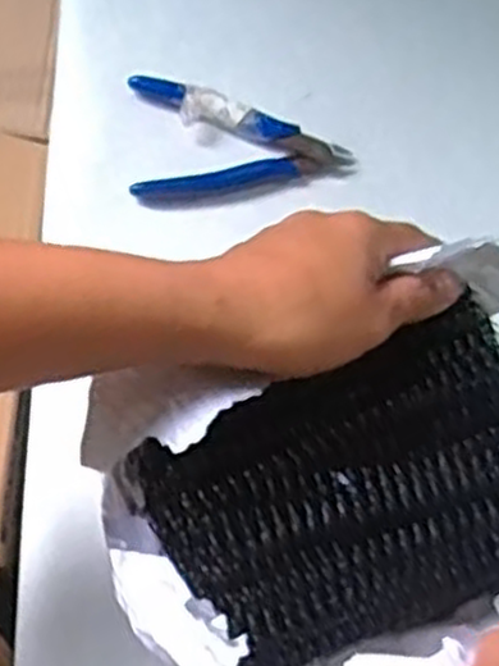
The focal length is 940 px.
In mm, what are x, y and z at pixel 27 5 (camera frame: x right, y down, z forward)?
(-153, -226, 622)

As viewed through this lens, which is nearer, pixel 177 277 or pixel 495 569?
pixel 177 277

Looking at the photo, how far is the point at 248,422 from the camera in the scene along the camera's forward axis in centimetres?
36.9

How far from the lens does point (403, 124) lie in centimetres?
52.9

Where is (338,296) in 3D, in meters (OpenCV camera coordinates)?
(0.033, -0.014, 0.352)

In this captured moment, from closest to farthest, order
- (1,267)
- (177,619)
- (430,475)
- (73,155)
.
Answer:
(1,267)
(177,619)
(430,475)
(73,155)

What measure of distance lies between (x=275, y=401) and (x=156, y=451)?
0.168 feet

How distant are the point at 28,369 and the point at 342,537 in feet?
0.44

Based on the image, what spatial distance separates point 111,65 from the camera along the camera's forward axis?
0.51 meters

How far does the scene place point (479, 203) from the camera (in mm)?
522

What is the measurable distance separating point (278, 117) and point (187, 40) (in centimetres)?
7.1

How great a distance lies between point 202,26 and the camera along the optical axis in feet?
1.74

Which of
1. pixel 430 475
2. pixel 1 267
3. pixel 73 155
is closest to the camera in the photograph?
pixel 1 267

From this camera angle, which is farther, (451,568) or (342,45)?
(342,45)

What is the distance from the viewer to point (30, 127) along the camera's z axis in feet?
2.06

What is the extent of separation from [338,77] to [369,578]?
0.29m

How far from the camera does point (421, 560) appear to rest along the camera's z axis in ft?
1.23

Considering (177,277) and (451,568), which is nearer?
(177,277)

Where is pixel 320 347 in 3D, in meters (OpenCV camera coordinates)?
(0.026, 0.005, 0.357)

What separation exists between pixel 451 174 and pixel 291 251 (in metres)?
0.20

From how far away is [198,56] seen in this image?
52.3 cm

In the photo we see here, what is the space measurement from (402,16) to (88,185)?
0.21m

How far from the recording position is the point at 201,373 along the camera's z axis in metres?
0.36
